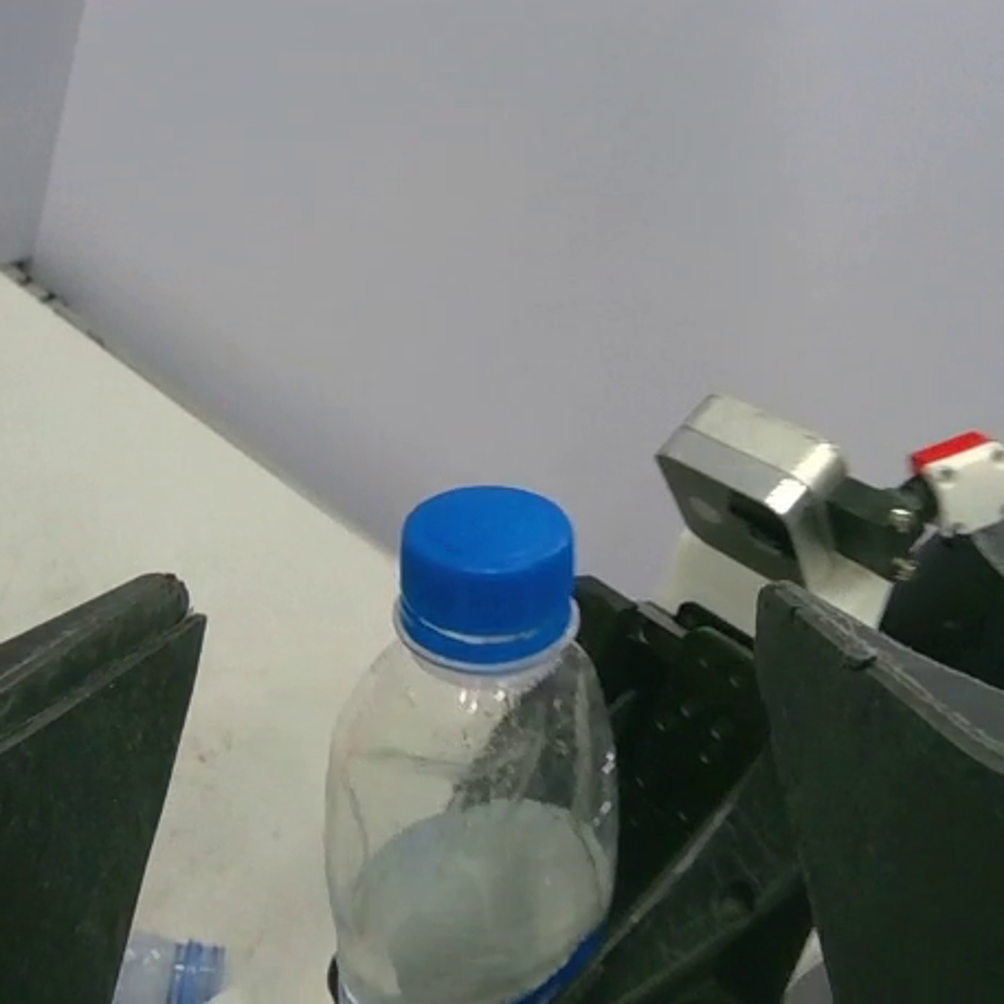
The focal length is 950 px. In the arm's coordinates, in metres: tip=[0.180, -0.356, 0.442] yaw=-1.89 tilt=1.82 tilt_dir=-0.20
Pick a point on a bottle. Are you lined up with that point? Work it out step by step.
Bottle: at (471, 767)
Where the gripper would land if lowered straight down: (439, 643)
Offset right in the picture ≈ 0.015 m
Offset up in the picture ≈ -0.006 m
Picture right, in the arm's axes = (cos(yaw), sin(yaw)) = (cos(-1.89), sin(-1.89)) = (-0.314, -0.949)
Picture up, in the arm's axes = (-sin(yaw), cos(yaw)) = (0.949, -0.314)
Move = offset right · picture right + offset up · picture up = 0.015 · (-0.314, -0.949) + (-0.006) · (0.949, -0.314) = (-0.010, -0.012) m
Goal = tip + move = (0.180, -0.356) + (-0.010, -0.012) = (0.170, -0.368) m
Length of the move = √((-0.010)² + (-0.012)²) = 0.016 m
Lined up (within 0.02 m)? 0.016 < 0.02, so yes
